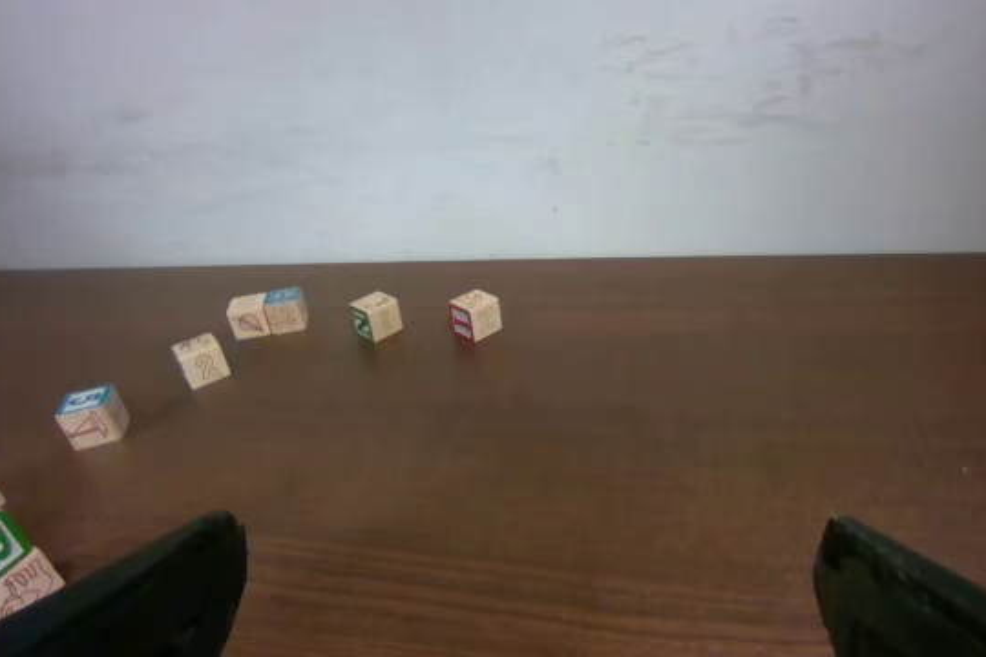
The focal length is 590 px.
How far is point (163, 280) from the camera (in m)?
0.682
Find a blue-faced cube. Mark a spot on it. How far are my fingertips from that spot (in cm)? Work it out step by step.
Where the fingertips would meet: at (526, 544), depth ≈ 9.5 cm
Blue-faced cube: at (92, 418), depth ≈ 40.2 cm
Forward = object depth − fingertip depth = 40.2 − 9.5 = 30.7 cm
Right of the fingertips ≈ -29.8 cm
Down from the fingertips ≈ 2.8 cm
Straight-line distance = √(forward² + right² + down²) = √(30.7² + (-29.8)² + 2.8²) = 42.9 cm
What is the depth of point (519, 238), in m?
0.639
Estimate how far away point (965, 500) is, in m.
0.309
